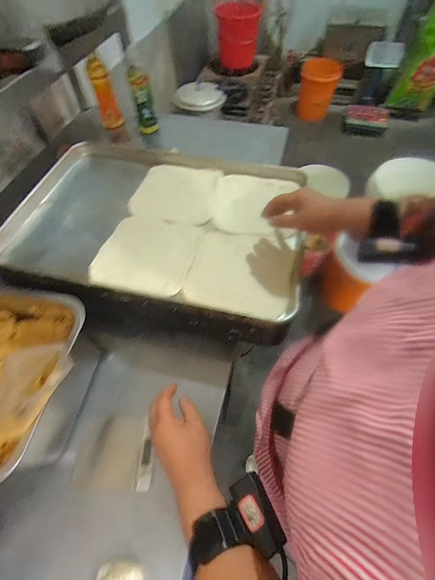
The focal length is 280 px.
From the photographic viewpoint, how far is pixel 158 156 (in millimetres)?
685

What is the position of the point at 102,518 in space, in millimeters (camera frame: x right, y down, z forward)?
(-274, 542, 657)

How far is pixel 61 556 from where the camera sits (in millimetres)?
575

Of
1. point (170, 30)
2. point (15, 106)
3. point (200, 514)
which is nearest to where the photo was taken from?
point (200, 514)

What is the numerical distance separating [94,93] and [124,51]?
6.75 inches

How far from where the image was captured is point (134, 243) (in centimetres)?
55.3

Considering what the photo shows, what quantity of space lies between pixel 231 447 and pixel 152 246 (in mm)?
978

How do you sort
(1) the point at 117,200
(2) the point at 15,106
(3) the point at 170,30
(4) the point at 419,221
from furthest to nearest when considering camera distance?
(3) the point at 170,30 > (2) the point at 15,106 > (1) the point at 117,200 > (4) the point at 419,221

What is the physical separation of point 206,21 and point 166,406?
6.633 feet

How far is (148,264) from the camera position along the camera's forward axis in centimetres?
53.7

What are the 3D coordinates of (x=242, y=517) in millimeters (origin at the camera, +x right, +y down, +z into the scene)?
(26, 244, 296)

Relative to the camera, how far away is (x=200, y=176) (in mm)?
660

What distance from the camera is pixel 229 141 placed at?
1.081 m

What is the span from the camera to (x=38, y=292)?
0.462 m

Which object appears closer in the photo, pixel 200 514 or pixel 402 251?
pixel 200 514

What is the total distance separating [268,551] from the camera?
28.0 cm

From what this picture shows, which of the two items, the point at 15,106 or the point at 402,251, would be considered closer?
the point at 402,251

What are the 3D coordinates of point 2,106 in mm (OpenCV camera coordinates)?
(-627, -536, 806)

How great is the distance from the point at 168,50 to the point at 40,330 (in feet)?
6.345

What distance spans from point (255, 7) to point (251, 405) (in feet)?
8.550

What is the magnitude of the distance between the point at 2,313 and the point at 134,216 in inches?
12.35

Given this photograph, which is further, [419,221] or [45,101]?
[45,101]

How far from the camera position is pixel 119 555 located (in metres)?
0.632
